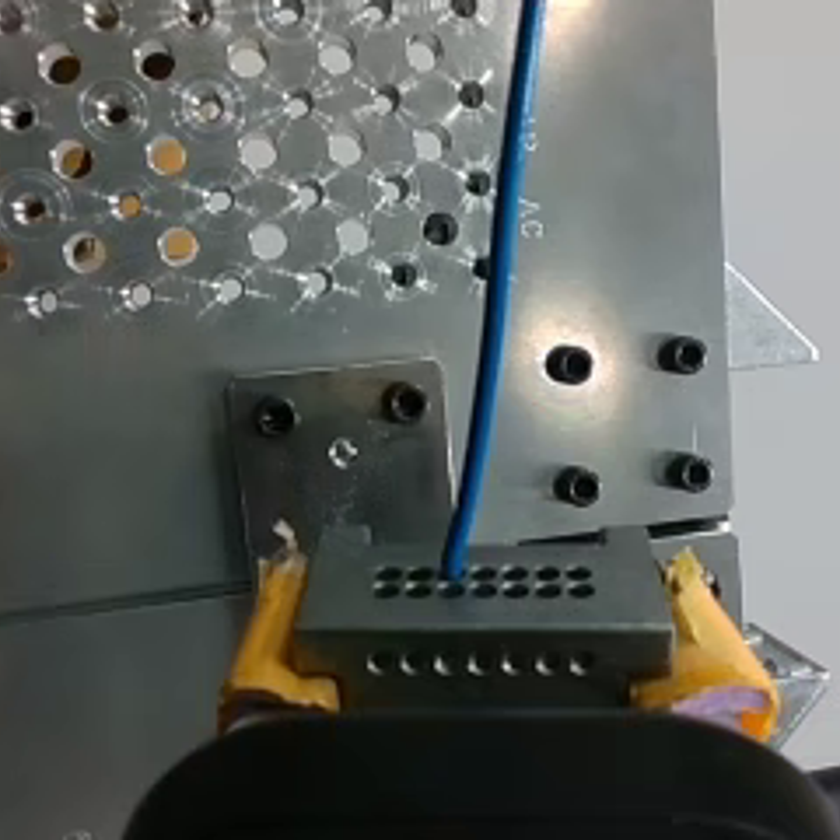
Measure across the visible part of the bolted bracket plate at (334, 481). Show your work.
Physical size ≈ 5.1 cm
Edge pixels: (231, 470), (451, 450)
Apparent size = √((451 − 231)² + (470 − 450)²) = 221 px
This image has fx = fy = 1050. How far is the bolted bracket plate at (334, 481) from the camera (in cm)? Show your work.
Depth = focal length × physical size ÷ apparent size = 1050 × 5.1 ÷ 221 = 24.2 cm
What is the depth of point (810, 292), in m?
0.306
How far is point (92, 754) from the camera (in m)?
0.248
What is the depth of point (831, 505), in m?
0.320
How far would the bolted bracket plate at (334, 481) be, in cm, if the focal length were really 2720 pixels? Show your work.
Depth = focal length × physical size ÷ apparent size = 2720 × 5.1 ÷ 221 = 62.8 cm
